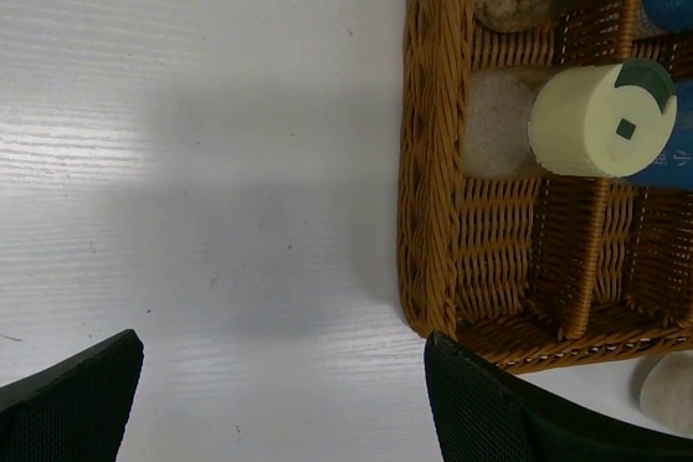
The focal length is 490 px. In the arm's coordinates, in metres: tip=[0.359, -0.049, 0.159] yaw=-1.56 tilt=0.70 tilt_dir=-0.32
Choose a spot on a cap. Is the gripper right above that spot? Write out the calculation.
Cap: at (601, 122)
Going straight down, the gripper lands at: (223, 256)
Offset right in the picture ≈ 0.140 m
Offset up in the picture ≈ 0.070 m
Picture right, in the arm's axes = (cos(yaw), sin(yaw)) = (cos(-1.56), sin(-1.56)) = (0.011, -1.000)
Picture up, in the arm's axes = (-sin(yaw), cos(yaw)) = (1.000, 0.011)
Move = offset right × picture right + offset up × picture up = 0.140 × (0.011, -1.000) + 0.070 × (1.000, 0.011) = (0.072, -0.139) m
New position = tip + move = (0.359, -0.049) + (0.072, -0.139) = (0.431, -0.188) m
Length of the move = √(0.072² + (-0.139)²) = 0.157 m
Lined up (within 0.02 m)? 0.157 ≥ 0.02, so no
